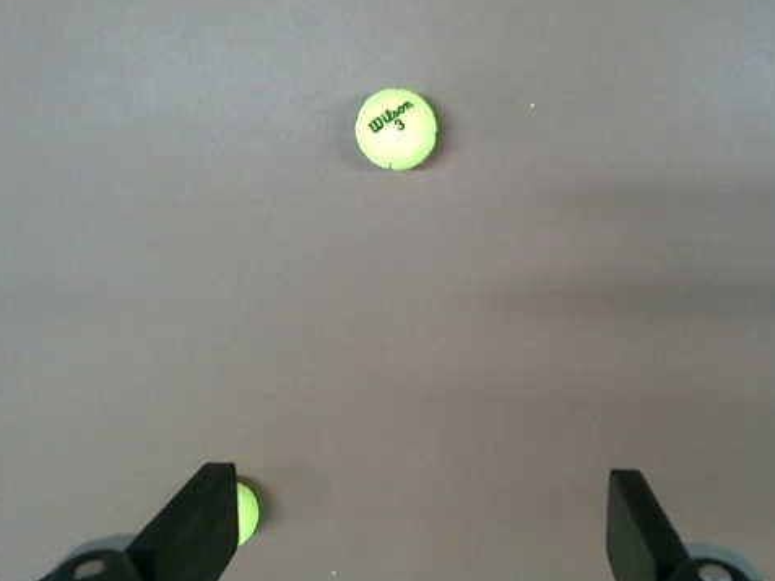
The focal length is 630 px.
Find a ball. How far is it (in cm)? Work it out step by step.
Position in the image: (395, 125)
Opposite edges: (396, 88), (396, 169)
Apparent span = 169 - 88 = 81 px
Physical span ≈ 6.7 cm
Depth = focal length * physical span / apparent span = 630 * 6.7 / 81 = 52.1 cm
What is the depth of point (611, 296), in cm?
60.8
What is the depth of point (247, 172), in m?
0.583
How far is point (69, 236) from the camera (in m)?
0.596
